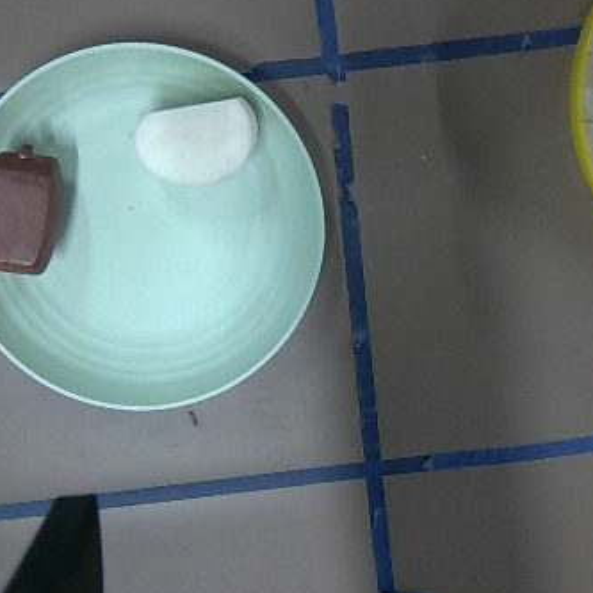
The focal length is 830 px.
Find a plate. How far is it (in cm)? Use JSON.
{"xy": [173, 287], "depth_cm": 47.9}
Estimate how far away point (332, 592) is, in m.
0.53
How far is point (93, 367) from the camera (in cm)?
48.3
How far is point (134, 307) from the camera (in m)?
0.48
